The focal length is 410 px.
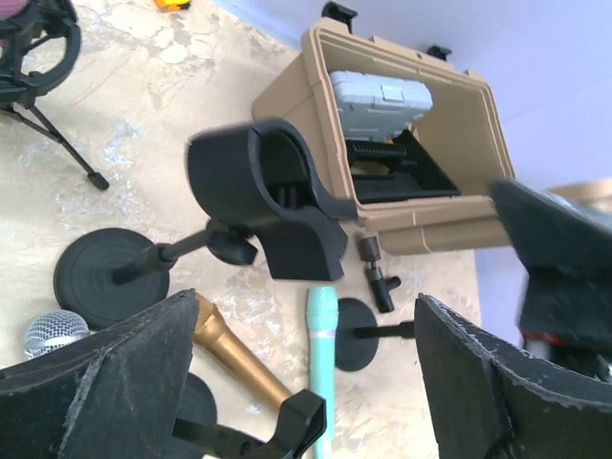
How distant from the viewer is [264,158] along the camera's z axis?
0.682ft

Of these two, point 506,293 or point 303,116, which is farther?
point 506,293

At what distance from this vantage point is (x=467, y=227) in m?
0.35

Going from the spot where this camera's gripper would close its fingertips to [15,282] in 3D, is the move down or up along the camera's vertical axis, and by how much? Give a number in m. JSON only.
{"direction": "down", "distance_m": 0.024}

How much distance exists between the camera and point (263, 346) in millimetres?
535

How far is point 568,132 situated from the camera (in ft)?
2.75

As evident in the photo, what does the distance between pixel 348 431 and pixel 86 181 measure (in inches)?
18.63

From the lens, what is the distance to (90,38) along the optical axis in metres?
0.49

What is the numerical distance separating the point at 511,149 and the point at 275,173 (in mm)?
885

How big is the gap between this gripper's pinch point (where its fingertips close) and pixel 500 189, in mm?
117

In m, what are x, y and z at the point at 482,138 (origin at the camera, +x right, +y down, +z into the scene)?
(0.331, -0.171, 0.752)

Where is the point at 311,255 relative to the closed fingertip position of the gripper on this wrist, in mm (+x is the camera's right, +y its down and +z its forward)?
(3, -11, 75)

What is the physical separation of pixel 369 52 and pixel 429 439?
625mm

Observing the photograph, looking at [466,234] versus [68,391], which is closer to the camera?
[68,391]

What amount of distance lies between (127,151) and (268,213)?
355 millimetres

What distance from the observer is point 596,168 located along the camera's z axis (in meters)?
0.78

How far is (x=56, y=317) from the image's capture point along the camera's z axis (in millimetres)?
371

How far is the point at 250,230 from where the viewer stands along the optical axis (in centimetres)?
22.1

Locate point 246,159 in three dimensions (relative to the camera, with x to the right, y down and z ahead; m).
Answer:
(-0.026, -0.031, 0.183)

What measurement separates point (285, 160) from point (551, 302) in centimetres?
16.2

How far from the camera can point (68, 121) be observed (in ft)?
1.49

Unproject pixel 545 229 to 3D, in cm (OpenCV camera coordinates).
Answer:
(12.3, 0.0, 20.3)

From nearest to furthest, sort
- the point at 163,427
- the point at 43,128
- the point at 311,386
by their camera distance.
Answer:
the point at 163,427 < the point at 43,128 < the point at 311,386

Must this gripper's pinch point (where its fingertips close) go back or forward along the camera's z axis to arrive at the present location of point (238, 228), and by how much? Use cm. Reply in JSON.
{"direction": "forward", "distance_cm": 7.2}

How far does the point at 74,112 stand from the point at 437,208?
0.40 metres

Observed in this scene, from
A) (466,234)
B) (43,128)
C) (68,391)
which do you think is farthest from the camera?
(43,128)

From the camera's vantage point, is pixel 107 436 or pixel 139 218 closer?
pixel 107 436
